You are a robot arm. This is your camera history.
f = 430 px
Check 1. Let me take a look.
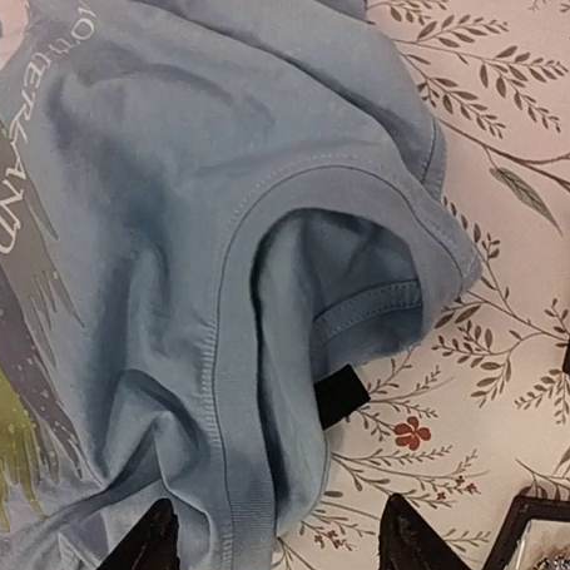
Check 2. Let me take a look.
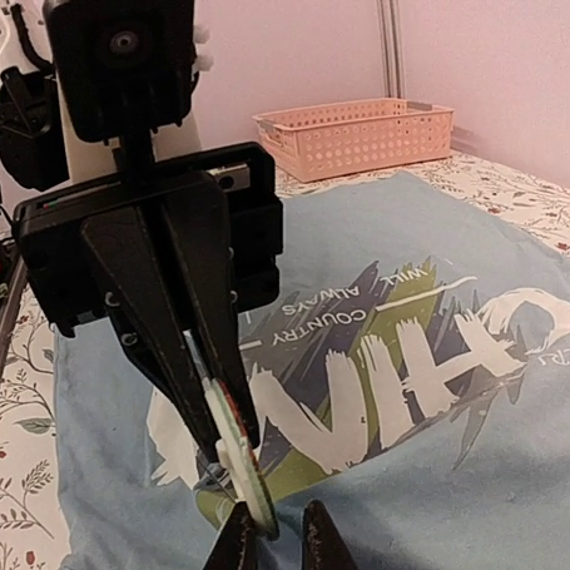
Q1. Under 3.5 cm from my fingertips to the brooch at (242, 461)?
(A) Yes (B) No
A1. A

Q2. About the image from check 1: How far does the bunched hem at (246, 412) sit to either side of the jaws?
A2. 1.1 cm to the left

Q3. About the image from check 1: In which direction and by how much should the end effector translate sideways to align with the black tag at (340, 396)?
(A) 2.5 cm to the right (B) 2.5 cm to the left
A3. A

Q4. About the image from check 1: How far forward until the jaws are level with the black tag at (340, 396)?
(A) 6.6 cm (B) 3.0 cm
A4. A

